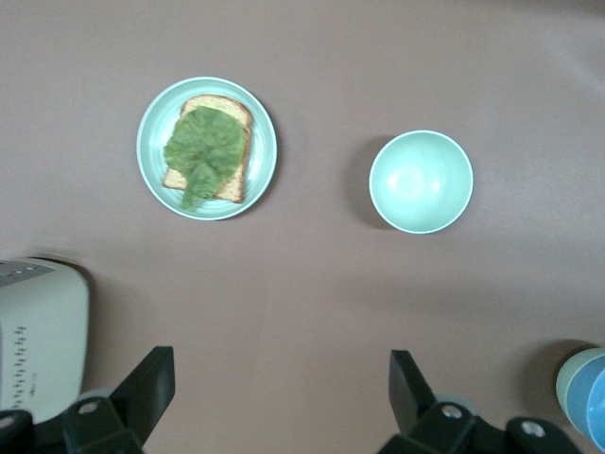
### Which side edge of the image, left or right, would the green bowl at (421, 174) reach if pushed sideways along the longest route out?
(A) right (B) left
B

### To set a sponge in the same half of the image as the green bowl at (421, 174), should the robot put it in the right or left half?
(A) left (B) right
B

